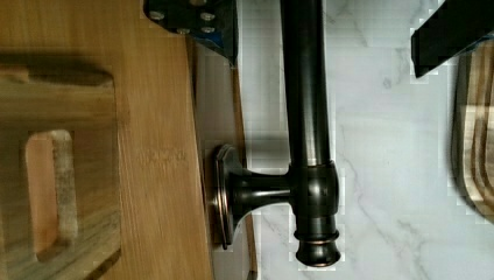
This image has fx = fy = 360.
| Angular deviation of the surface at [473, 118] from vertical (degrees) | 85 degrees |
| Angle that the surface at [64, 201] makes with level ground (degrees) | 35 degrees |
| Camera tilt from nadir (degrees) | 12 degrees |
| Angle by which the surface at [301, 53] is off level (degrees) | 6 degrees |
